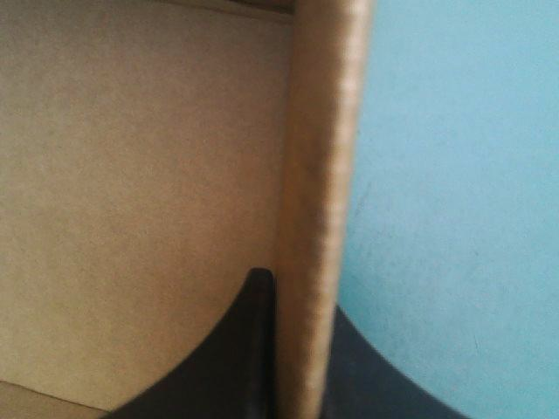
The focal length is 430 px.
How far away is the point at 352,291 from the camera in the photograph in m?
0.273

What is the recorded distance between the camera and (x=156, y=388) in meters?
0.066

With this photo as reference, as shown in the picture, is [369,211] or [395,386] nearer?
[395,386]

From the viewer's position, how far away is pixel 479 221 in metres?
0.272

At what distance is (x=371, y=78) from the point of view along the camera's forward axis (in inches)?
11.43

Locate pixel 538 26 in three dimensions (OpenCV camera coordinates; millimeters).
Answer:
(169, -106, 283)

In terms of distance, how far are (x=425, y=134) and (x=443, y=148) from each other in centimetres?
1.4

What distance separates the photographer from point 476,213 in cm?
27.3

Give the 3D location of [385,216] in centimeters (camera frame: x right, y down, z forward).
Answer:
(6.9, 1.7, 27.8)

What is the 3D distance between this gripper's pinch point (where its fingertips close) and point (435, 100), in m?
0.211

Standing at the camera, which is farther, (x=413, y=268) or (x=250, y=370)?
(x=413, y=268)

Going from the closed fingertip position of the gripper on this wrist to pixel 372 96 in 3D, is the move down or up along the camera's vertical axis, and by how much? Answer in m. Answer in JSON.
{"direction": "up", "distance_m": 0.094}

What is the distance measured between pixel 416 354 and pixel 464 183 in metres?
0.110

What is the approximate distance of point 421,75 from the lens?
287 millimetres

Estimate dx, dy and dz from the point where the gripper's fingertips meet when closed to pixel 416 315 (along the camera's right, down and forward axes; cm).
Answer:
(8.3, 4.6, 14.5)

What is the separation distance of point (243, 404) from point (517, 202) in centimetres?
26.1

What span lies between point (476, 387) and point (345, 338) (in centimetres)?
22.1

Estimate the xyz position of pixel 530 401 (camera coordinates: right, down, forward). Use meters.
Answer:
(0.148, 0.125, 0.255)

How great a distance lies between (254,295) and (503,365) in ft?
0.737

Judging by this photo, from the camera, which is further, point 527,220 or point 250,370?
point 527,220

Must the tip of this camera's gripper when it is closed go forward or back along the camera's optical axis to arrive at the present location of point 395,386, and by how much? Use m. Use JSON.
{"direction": "back", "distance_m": 0.054}

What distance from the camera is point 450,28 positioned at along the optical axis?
0.289 meters

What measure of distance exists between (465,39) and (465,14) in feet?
0.058

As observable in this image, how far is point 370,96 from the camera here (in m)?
0.289

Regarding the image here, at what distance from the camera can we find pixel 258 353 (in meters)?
0.080
